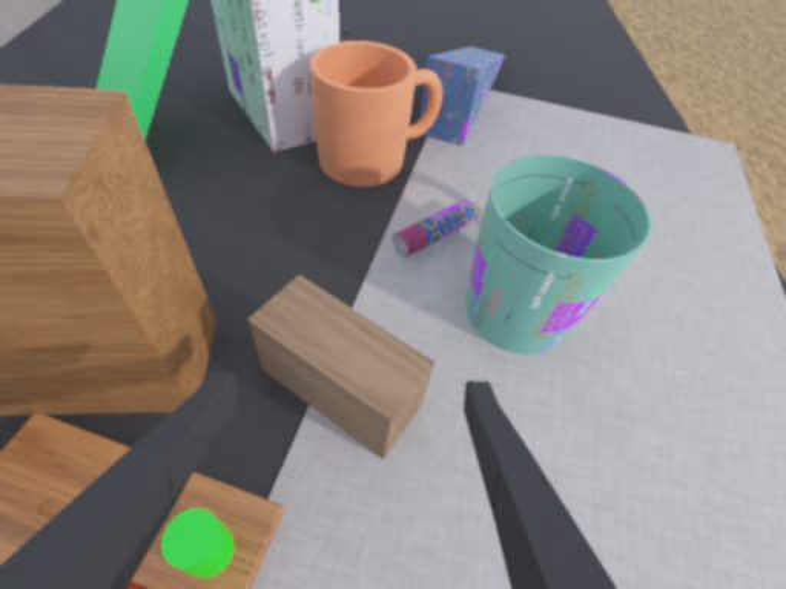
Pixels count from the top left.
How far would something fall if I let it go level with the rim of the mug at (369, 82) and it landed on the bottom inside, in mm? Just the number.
75
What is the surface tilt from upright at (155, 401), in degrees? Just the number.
0
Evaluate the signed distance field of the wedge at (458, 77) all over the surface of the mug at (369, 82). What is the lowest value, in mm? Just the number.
12
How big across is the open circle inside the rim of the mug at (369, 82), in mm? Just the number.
65
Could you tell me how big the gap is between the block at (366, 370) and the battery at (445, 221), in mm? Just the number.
84
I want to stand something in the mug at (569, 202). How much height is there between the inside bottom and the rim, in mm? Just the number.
88
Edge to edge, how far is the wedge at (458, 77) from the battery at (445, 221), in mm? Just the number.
90
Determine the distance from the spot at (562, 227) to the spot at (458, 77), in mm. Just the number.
164
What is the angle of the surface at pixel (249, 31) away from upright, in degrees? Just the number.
1
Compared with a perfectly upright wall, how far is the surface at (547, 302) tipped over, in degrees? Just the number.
4
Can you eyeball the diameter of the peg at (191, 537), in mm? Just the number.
20
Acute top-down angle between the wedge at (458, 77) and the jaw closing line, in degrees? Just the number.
71
